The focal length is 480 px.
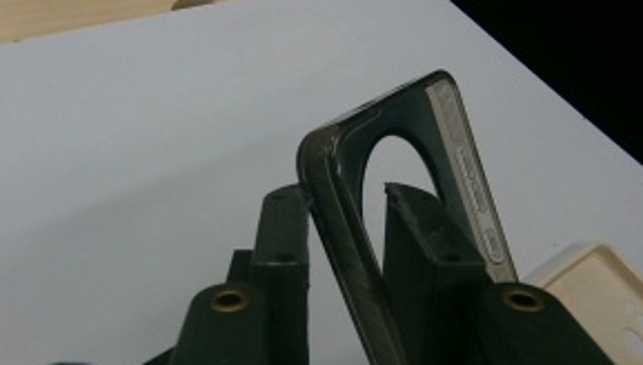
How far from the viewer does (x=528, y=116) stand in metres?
0.42

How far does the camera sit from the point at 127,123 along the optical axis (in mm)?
302

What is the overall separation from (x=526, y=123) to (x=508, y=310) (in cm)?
38.2

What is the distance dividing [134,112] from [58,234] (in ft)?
0.32

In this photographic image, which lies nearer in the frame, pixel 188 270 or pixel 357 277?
pixel 357 277

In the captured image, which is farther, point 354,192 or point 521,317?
point 354,192

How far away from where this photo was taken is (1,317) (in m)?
0.22

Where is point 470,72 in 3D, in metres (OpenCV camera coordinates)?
(0.133, -0.099, 0.439)

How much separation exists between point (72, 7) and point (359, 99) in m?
0.24

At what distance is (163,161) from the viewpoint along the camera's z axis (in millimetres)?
292

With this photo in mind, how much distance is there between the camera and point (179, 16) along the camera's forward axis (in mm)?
376

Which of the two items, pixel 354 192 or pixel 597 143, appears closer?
pixel 354 192

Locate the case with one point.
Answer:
(412, 181)

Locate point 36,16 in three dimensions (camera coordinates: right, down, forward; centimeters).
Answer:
(-21.8, -12.7, 36.2)

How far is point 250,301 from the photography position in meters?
0.07

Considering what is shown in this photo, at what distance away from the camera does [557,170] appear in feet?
1.28

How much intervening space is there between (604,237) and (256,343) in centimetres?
36.8

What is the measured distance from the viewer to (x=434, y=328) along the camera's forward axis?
8.0 centimetres
